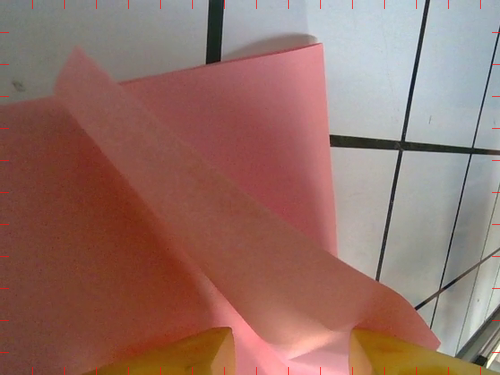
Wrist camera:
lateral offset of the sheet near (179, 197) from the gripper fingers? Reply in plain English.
Taken left-right from the claw, the sheet near (179, 197) is located 1.0 inches to the left.

